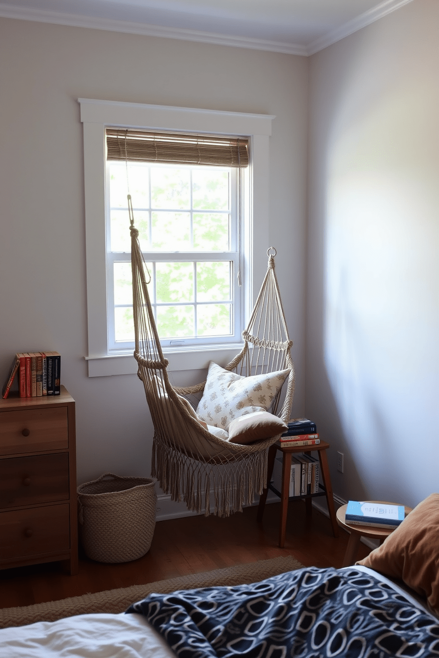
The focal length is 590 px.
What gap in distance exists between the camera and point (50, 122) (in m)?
2.87

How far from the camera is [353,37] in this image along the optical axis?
297 centimetres

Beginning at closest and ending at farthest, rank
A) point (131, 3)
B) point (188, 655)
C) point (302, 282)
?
point (188, 655) < point (131, 3) < point (302, 282)

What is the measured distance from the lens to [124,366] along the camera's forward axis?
309cm

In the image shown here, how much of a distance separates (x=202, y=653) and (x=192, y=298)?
88.2 inches

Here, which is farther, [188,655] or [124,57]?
[124,57]

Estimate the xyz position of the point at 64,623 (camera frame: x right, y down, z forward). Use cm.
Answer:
(-37, 71, 142)

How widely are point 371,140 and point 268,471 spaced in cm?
179

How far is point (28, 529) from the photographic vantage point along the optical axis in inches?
100

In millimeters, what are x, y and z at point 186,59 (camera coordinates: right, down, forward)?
(-175, -1412, 3100)

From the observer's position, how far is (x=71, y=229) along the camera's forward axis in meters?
2.95

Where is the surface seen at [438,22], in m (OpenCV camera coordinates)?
(0.89, -1.25, 2.40)

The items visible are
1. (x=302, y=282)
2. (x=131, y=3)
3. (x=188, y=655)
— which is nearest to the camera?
(x=188, y=655)

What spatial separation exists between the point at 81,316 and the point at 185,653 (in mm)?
1991

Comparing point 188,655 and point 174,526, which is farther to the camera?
point 174,526

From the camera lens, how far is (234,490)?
2.78m

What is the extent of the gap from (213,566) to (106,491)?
0.68 m

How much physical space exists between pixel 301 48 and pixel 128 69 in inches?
40.0

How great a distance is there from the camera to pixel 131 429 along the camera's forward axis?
3.14 m

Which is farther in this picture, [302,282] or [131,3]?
[302,282]

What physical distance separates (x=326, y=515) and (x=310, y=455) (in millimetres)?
346

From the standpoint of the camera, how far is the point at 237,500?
9.14 feet

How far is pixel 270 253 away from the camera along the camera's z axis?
11.1 ft
